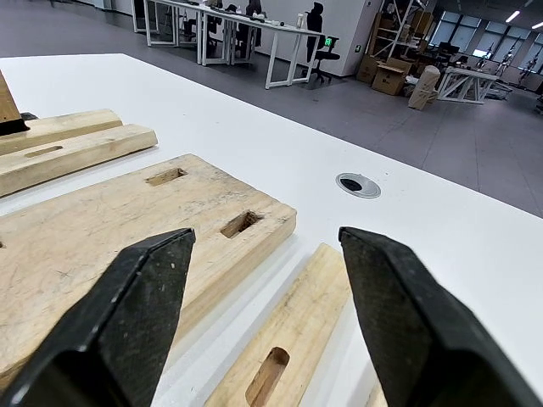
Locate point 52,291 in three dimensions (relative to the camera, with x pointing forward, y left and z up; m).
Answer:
(0.134, 0.113, -0.037)

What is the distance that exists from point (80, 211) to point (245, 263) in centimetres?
12.3

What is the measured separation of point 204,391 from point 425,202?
323mm

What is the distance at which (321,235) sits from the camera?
0.810ft

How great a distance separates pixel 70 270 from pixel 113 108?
339mm

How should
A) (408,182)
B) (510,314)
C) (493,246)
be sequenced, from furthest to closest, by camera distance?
(408,182) > (493,246) > (510,314)

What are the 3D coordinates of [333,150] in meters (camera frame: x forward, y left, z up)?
(0.407, -0.102, 0.110)

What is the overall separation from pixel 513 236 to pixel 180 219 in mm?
372

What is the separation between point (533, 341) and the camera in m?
0.19

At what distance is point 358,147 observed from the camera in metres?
0.43

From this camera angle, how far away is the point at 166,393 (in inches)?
5.17

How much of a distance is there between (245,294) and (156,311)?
0.379 ft

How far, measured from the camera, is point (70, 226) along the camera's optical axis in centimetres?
17.0

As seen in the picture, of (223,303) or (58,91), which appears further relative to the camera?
(58,91)

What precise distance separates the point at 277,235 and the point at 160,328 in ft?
0.47

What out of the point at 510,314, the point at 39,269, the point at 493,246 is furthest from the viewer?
the point at 493,246

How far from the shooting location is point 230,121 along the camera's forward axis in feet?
1.40

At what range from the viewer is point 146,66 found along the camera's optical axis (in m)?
0.59

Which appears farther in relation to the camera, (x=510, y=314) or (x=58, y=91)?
(x=58, y=91)

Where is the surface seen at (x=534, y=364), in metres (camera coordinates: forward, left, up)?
(0.177, -0.189, -0.103)

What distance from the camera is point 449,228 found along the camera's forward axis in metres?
0.29

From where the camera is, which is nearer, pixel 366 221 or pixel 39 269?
pixel 39 269

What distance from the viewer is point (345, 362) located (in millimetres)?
158
